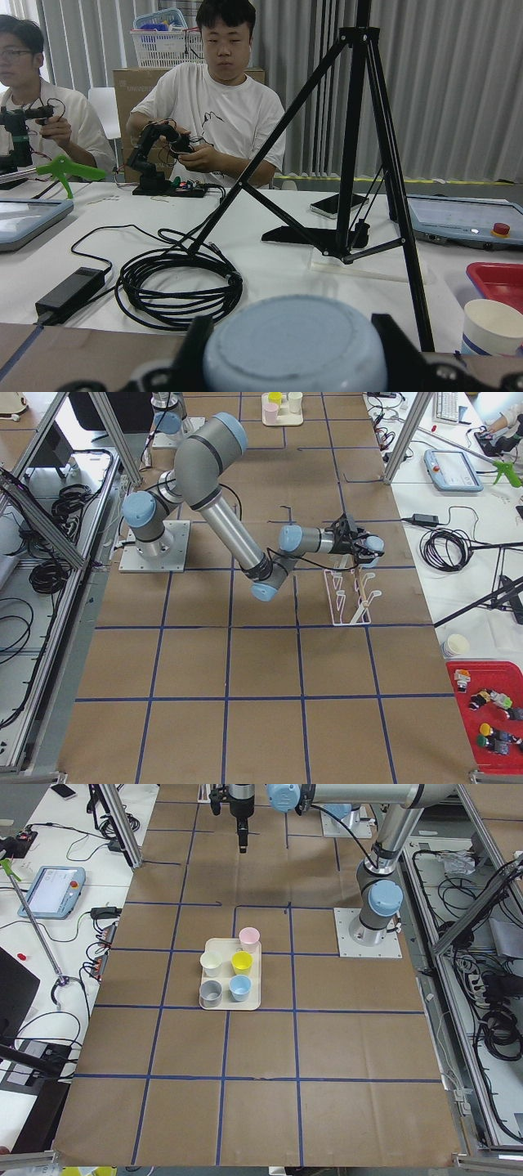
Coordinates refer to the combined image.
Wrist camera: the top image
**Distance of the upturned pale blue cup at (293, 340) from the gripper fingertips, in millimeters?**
39 millimeters.

